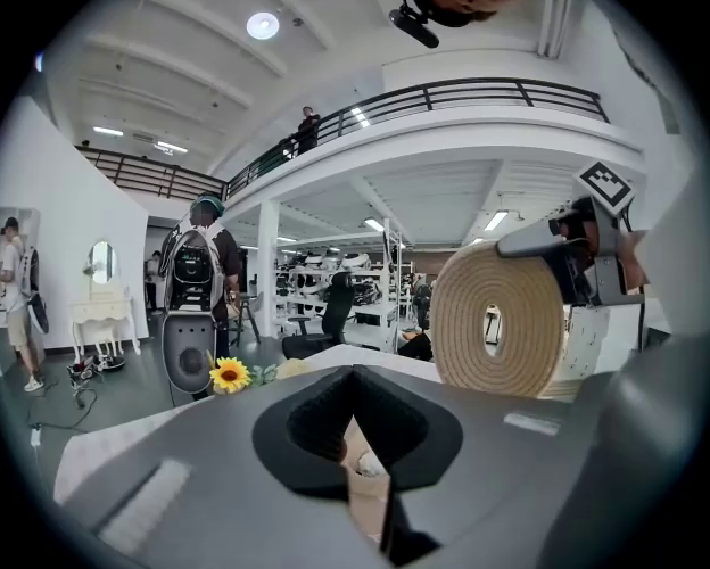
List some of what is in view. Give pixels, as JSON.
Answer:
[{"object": "lid", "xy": [497, 322]}]

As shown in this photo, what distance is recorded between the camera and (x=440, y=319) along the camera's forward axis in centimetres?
21.6

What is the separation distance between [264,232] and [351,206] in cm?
186.0

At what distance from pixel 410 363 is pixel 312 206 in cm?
366.4

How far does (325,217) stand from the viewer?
420.4 centimetres

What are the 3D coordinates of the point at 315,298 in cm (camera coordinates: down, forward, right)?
(20.0, 235.8, -54.7)

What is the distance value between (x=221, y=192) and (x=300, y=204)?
8.544ft

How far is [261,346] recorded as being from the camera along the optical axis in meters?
2.331

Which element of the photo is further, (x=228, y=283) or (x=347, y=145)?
(x=347, y=145)

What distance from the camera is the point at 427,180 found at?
232.4 cm

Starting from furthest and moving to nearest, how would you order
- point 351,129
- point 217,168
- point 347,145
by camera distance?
point 217,168, point 351,129, point 347,145

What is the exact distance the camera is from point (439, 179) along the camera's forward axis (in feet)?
7.369

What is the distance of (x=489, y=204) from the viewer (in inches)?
104.50

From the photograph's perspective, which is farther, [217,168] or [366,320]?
[217,168]

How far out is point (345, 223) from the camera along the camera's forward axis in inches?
181.56

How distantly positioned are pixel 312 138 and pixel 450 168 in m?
2.257

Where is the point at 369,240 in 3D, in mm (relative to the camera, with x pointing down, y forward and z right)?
(-553, 2118, 180)

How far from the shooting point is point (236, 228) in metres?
4.441
